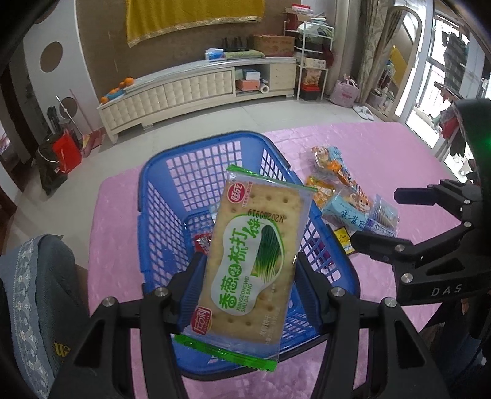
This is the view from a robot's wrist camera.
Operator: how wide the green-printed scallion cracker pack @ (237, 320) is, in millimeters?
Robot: 52
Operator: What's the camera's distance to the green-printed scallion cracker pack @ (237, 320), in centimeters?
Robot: 9.4
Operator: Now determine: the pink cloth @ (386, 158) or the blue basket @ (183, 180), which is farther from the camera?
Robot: pink cloth
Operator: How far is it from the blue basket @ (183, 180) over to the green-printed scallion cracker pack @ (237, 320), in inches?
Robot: 8.9
